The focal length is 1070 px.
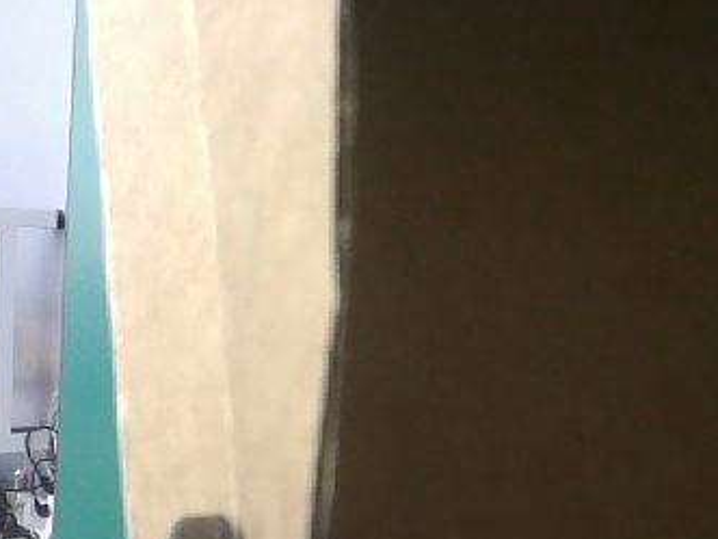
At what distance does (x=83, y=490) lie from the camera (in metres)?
0.516

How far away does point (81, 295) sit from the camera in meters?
0.504

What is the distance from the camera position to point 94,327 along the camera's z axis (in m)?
0.494

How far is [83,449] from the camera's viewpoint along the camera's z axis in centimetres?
51.3
